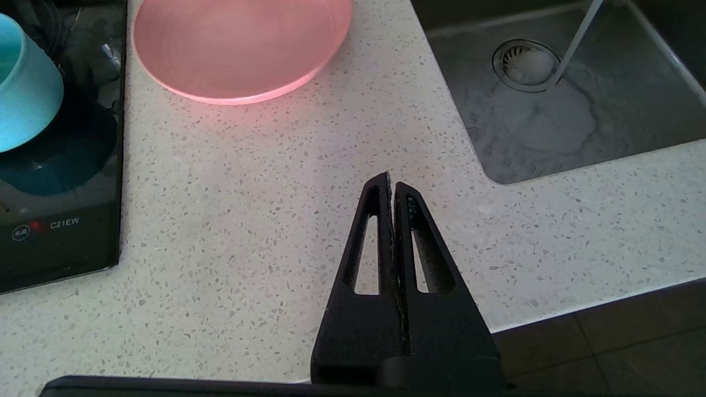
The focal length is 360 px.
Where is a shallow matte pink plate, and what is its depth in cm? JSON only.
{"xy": [231, 51], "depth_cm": 34.3}
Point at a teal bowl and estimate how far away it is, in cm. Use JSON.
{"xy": [30, 76], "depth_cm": 28.9}
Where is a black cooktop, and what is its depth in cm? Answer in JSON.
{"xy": [62, 170], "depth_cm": 29.9}
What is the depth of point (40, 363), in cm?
24.1
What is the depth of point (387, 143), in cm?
29.6
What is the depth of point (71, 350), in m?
0.244
